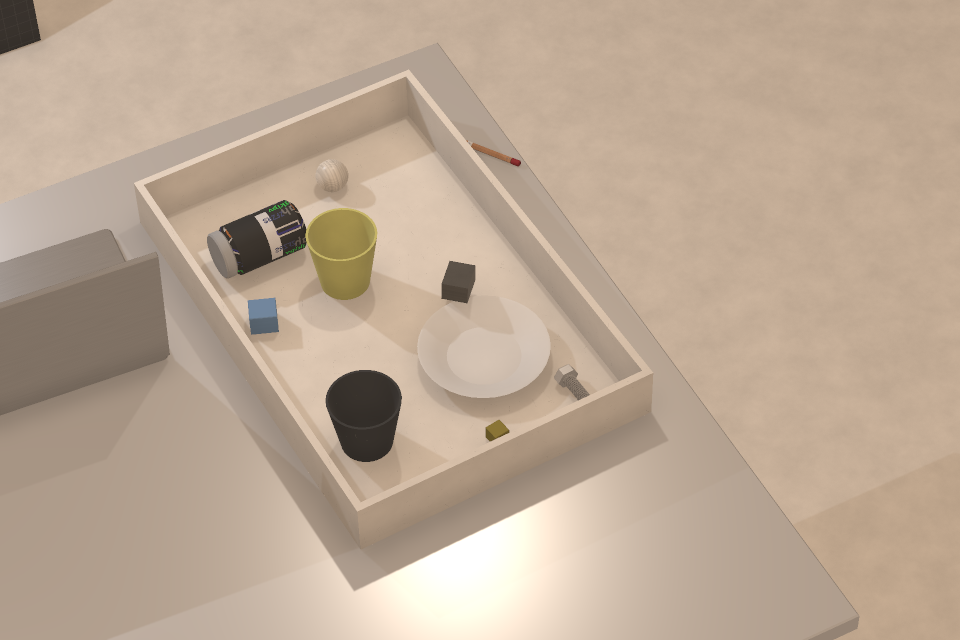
How far off is the cup near column 342, row 251 from the pencil near column 495, row 154? Roughly is fine.
0.3 m
Compute the depth of the block near column 263, row 316 in camera coordinates. Roughly is fine.
3.3 m
Relative to the camera, is the point at column 258, row 170 nearer than the point at column 826, row 220? (Y/N)
Y
Tell me the distance from the viewpoint to the pencil near column 495, row 154. Roughly is fine.
3.5 m
Estimate the camera's range to the cup near column 342, row 251. Roughly is fine.
3.4 m
I'd like the distance from the camera to the point at column 58, row 275. Roughly is fine.
3.4 m
How far away from the viewer does the point at column 507, row 382 sit? Roughly is fine.
3.2 m
Please tell me the depth of the point at column 554, row 375 as seen from the camera. Roughly is fine.
3.2 m
